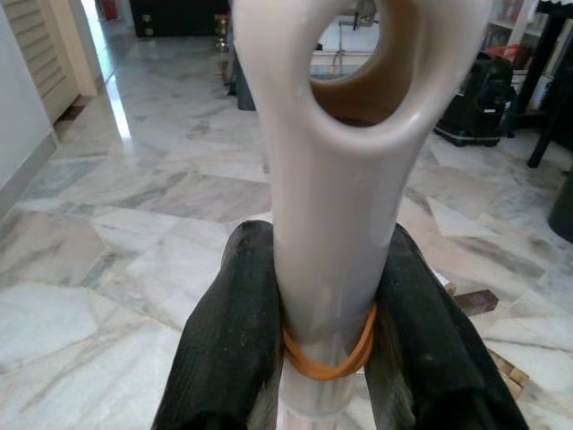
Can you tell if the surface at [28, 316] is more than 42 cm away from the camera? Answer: yes
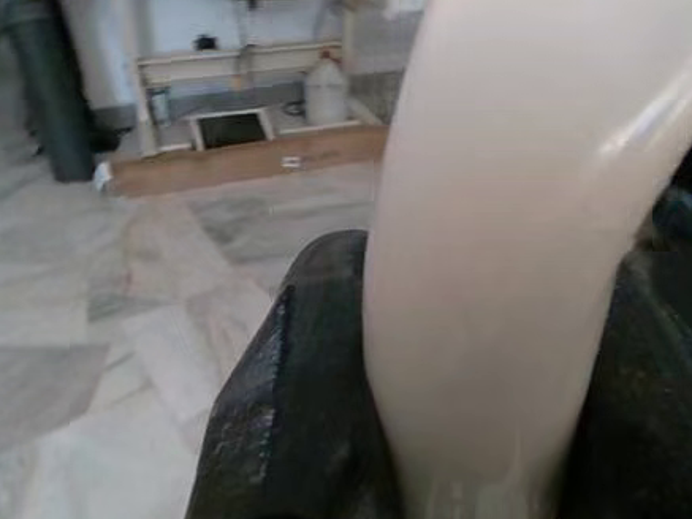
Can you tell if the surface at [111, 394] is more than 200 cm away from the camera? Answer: no
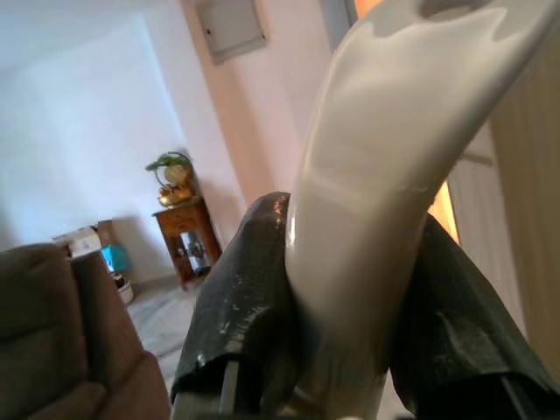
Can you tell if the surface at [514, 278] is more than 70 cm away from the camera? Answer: yes
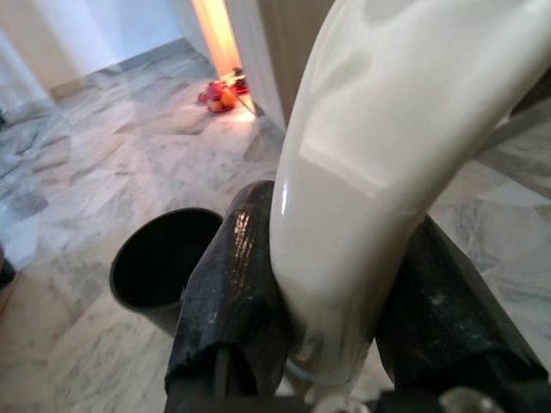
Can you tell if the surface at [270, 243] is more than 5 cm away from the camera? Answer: yes
